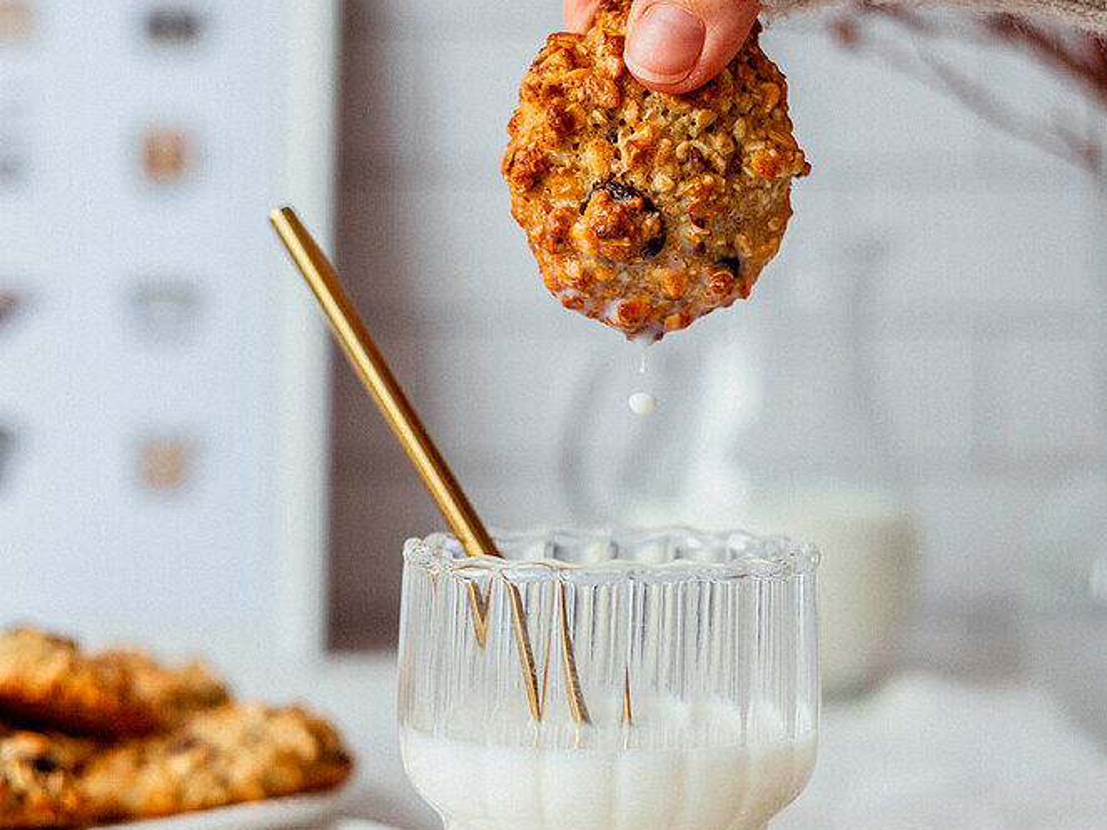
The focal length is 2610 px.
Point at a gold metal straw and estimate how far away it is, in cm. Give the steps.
Location: (423, 451)
Edge pixels: (279, 209), (581, 723)
Size in pixels = √((581 − 279)² + (723 − 209)²) = 596 px
Physical size ≈ 11.8 cm
Distance = focal length × physical size ÷ size in pixels = 2610 × 11.8 ÷ 596 = 51.7 cm
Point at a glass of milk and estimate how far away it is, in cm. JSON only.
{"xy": [613, 785], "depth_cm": 48.1}
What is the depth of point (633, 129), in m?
0.481
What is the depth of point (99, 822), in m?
0.565
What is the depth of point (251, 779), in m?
0.582
